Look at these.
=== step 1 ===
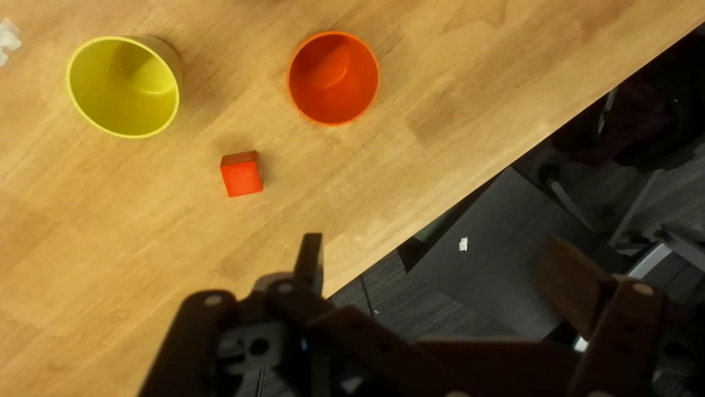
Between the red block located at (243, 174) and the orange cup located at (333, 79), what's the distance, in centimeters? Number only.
13.5
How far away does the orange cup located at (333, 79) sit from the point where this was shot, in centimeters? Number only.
41.2
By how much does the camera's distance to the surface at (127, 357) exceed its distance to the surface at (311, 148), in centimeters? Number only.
10.5
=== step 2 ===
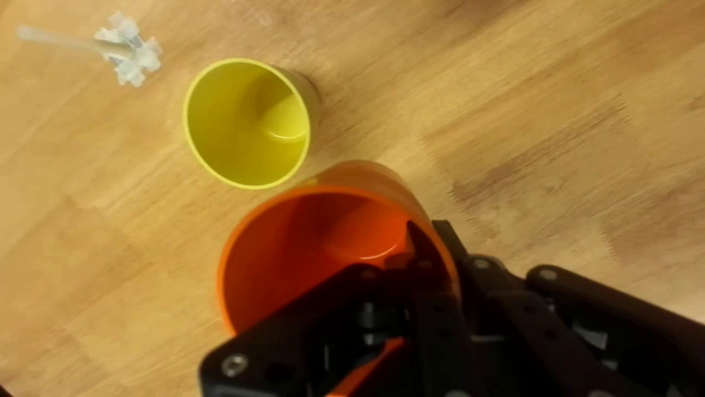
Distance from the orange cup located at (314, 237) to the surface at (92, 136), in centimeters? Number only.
26.2
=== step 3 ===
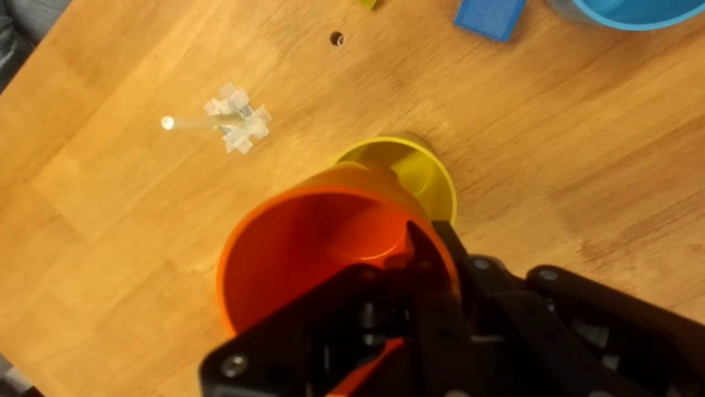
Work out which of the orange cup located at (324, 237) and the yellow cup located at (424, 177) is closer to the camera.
orange cup
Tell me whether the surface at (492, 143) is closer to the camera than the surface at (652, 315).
No.
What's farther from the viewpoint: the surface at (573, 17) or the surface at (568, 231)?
surface at (568, 231)
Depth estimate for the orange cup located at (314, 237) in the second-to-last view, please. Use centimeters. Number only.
20.8
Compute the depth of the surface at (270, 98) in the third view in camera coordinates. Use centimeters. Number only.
30.7
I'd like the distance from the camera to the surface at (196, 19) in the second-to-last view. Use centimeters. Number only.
30.2
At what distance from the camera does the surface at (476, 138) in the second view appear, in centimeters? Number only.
30.6
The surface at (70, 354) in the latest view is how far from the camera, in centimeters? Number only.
44.5
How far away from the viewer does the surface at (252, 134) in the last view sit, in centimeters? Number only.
31.8
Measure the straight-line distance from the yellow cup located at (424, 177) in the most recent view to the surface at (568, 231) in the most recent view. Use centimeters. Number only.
11.2
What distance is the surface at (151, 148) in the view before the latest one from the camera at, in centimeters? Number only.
34.6
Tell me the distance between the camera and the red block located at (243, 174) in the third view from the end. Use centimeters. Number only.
41.8
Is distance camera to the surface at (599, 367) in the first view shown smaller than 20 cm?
Yes.
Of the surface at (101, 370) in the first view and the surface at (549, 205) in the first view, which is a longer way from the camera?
surface at (549, 205) in the first view
